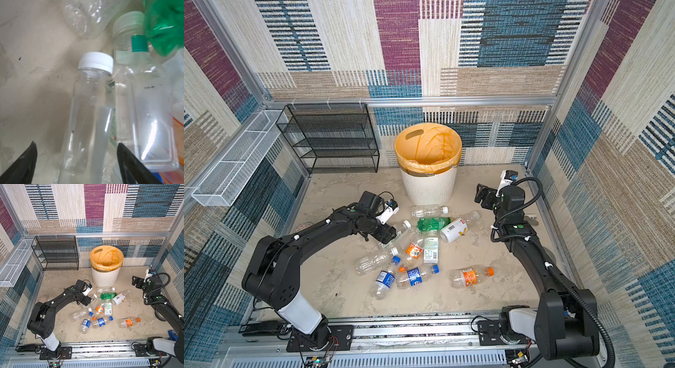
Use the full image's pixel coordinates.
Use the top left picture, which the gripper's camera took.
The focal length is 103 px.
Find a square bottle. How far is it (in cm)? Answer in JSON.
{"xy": [147, 103], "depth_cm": 10.1}
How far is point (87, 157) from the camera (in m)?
0.156
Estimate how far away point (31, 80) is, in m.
0.155
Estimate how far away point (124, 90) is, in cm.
10.5
